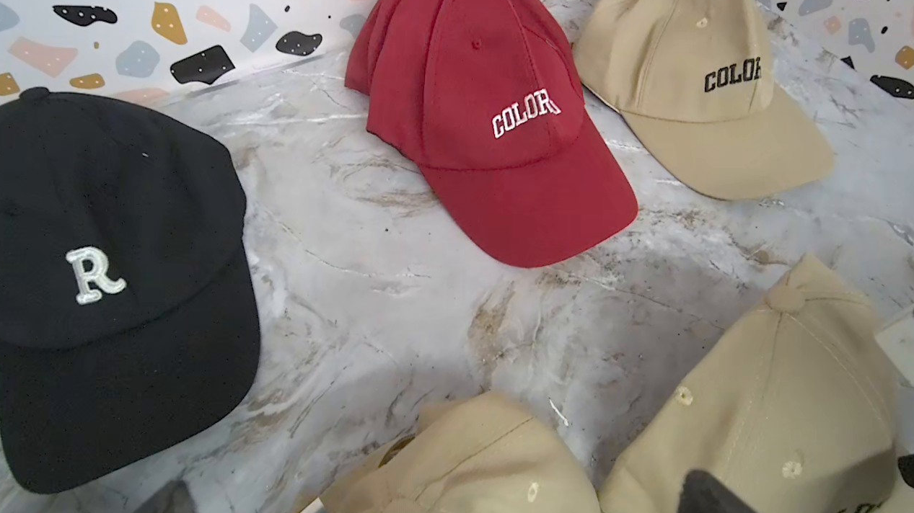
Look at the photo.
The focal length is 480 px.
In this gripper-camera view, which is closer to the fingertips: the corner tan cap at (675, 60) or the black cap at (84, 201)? black cap
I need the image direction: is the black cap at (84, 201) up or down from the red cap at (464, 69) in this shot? down
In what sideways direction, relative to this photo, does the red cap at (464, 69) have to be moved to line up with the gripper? left
